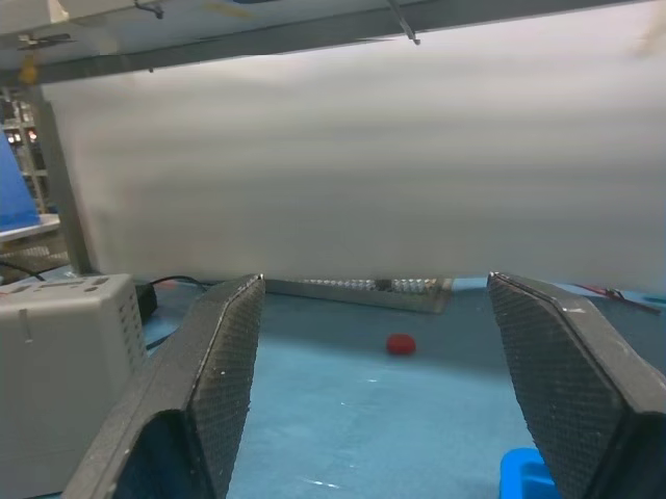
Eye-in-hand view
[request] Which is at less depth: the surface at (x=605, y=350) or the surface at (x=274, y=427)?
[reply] the surface at (x=605, y=350)
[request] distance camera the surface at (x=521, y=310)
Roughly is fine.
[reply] 9 cm
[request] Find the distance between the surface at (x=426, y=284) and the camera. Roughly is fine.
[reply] 76 cm
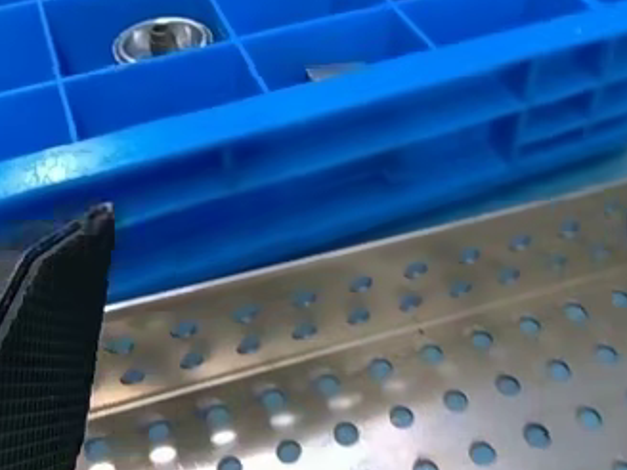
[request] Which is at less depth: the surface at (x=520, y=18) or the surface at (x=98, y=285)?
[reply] the surface at (x=98, y=285)
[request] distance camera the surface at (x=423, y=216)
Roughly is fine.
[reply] 23 cm
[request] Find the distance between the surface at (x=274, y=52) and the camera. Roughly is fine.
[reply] 24 cm
